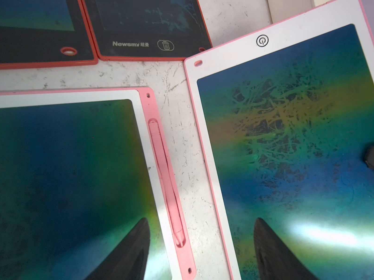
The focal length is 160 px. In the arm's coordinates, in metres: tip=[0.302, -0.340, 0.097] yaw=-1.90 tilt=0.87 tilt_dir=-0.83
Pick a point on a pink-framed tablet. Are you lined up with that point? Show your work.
Pink-framed tablet: pixel (56, 181)
Spot straight below the gripper: (167, 209)
Offset right in the picture ~ -0.090 m
Offset up in the picture ~ 0.025 m
Picture right, in the arm's axes = (cos(yaw), sin(yaw)) = (cos(-1.90), sin(-1.90)) = (-0.323, -0.946)
Picture up, in the arm's axes = (-sin(yaw), cos(yaw)) = (0.946, -0.323)
Move = offset right * picture right + offset up * picture up = -0.090 * (-0.323, -0.946) + 0.025 * (0.946, -0.323) = (0.053, 0.077) m
Goal = tip + move = (0.302, -0.340) + (0.053, 0.077) = (0.355, -0.263) m
Distance to move = sqrt(0.053**2 + 0.077**2) = 0.093 m
Lined up (within 0.02 m)? 0.093 >= 0.02, so no
